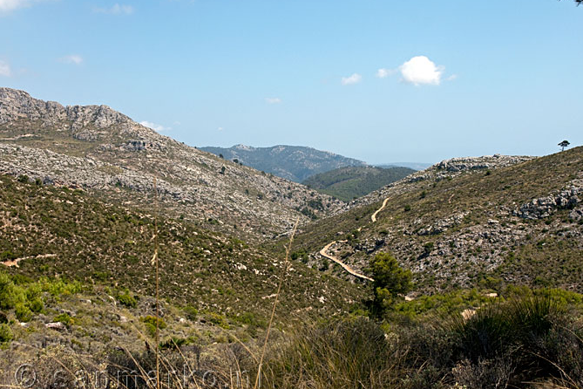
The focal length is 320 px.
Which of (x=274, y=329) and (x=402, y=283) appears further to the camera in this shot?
(x=402, y=283)

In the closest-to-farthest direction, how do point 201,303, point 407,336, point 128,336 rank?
point 407,336 < point 128,336 < point 201,303

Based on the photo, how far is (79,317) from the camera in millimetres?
10929

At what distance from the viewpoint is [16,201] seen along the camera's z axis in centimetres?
2013

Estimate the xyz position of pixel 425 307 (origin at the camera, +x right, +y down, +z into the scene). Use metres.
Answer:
(7.68, 6.44, 18.54)

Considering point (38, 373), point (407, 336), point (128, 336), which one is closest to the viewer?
point (38, 373)

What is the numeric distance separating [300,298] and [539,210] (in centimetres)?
3064

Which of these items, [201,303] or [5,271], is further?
[201,303]

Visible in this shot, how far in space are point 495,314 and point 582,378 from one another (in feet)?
4.95

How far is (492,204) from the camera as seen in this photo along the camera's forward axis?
42.3 metres

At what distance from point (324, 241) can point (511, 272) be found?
115 ft

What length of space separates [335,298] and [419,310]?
7.83 meters

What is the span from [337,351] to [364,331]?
95cm

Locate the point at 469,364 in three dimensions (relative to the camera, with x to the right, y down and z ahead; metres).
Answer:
(1.63, 1.55, 2.97)

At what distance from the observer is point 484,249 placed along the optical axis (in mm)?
34999

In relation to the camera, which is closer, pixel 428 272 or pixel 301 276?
pixel 301 276

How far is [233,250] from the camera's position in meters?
27.6

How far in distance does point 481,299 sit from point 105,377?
50.1 feet

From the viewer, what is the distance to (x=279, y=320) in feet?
9.70

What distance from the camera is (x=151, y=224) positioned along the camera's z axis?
25.6 metres

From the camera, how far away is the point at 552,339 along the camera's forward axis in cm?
347

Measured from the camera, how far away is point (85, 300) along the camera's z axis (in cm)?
1283

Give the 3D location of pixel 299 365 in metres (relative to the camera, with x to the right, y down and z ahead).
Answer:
(0.07, 1.57, 2.99)
